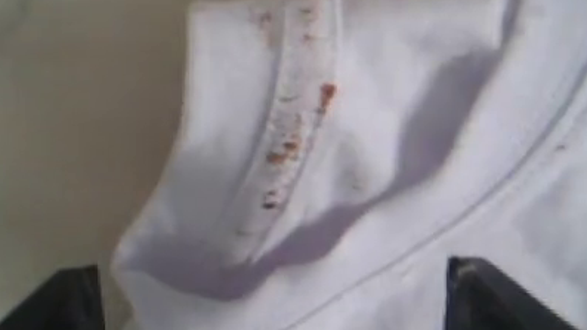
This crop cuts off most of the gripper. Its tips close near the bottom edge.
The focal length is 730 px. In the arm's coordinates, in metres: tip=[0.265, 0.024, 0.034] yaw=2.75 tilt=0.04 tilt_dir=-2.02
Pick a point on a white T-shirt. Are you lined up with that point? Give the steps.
White T-shirt: at (537, 125)
Going straight down, the gripper lands at: (270, 202)
Error right in the image: about 0.060 m
Error up in the image: about 0.016 m
Image right, in the arm's axes = (cos(yaw), sin(yaw)) = (cos(2.75), sin(2.75)) = (-0.924, 0.382)
Image up, in the arm's axes = (-sin(yaw), cos(yaw)) = (-0.382, -0.924)
Move = error right * image right + error up * image up = 0.060 * (-0.924, 0.382) + 0.016 * (-0.382, -0.924) = (-0.062, 0.008) m
Target = tip + move = (0.265, 0.024) + (-0.062, 0.008) = (0.203, 0.032) m
Length of the move = sqrt((-0.062)^2 + 0.008^2) = 0.063 m
Lined up (within 0.02 m)? 0.063 >= 0.02, so no
